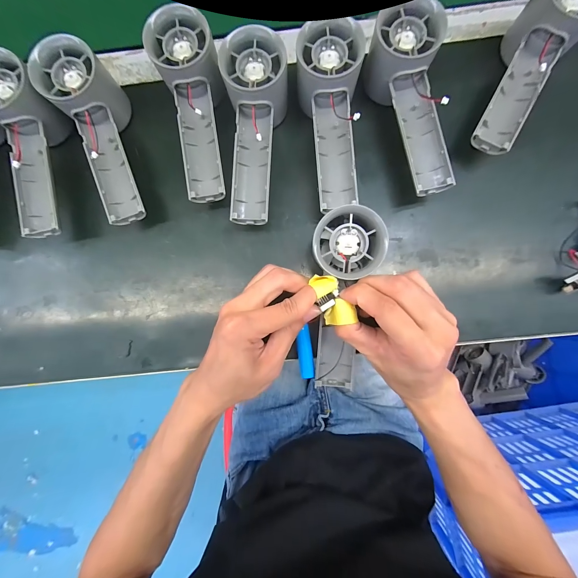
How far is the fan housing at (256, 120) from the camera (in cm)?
24.3
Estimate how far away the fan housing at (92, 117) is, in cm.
24.6
